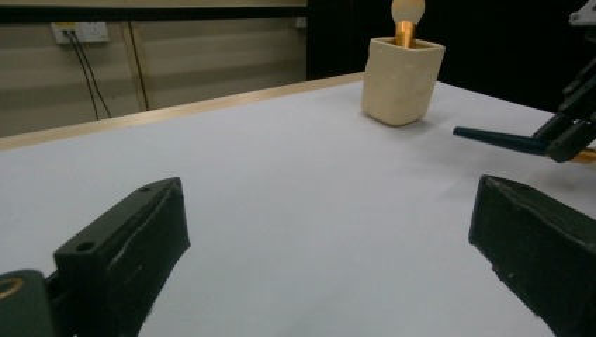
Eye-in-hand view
Suppose someone pokes the cup so it slides left in the picture; does it go away from the centre or toward the centre of the frame?
[a] away from the centre
[b] toward the centre
b

In the picture, is moving to the cup from the centre a move towards or away from the left edge?
[a] away from
[b] towards
a

